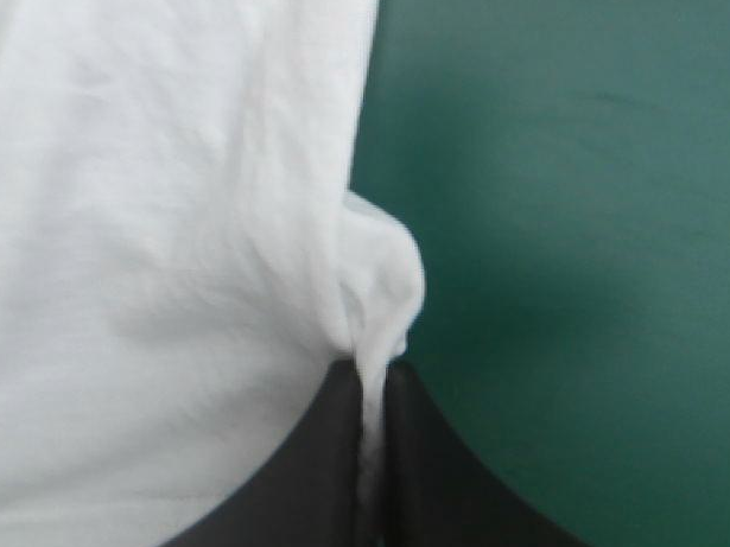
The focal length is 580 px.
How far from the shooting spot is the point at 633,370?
14.6cm

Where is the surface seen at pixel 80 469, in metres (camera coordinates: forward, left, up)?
(0.138, 0.066, -0.045)

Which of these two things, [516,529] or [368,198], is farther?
[368,198]

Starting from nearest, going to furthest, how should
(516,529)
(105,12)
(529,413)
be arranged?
(516,529), (105,12), (529,413)

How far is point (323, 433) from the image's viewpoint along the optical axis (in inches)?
3.55

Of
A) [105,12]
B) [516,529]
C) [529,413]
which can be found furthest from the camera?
[529,413]

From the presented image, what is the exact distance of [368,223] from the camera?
4.72 inches

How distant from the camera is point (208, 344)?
0.427ft

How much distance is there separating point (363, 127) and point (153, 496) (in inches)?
3.90

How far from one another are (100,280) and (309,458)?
7.2cm

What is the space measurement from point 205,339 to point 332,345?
3.0 cm

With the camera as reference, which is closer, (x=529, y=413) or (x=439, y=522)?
(x=439, y=522)

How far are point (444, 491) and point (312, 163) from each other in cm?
6.6

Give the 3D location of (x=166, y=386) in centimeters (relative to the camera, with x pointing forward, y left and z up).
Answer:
(13.3, 4.4, -2.5)

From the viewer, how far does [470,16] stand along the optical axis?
0.398ft

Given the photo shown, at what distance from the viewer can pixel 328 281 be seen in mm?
116

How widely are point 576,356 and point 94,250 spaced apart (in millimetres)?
114

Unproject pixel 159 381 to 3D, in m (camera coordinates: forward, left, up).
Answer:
(0.133, 0.046, -0.024)

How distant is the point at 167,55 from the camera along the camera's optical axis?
116mm

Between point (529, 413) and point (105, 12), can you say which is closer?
point (105, 12)

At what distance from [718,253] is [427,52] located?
3.17 inches

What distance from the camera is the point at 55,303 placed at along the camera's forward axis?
0.130 meters

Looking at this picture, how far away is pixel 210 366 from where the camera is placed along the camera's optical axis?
13.1cm
